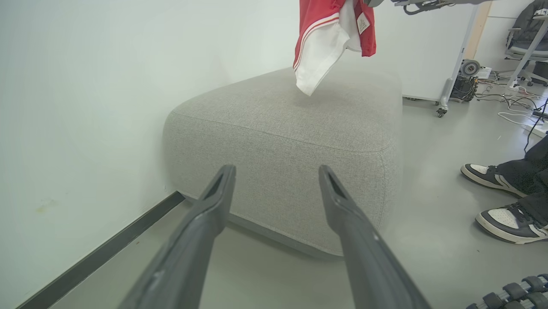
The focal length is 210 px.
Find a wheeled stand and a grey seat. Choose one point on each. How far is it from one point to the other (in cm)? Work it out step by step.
Wheeled stand: pixel (449, 73), depth ≈ 145.7 cm
Grey seat: pixel (282, 129), depth ≈ 39.1 cm
Offset across the image ≈ 138.7 cm
Depth offset = 145.7 - 39.1 = 106.6 cm
Distance = √(offset across the image² + depth offset²) = √(138.7² + 106.6²) = 174.9 cm
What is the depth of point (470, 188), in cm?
78.2
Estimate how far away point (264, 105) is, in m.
0.451
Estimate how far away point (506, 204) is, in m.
0.702
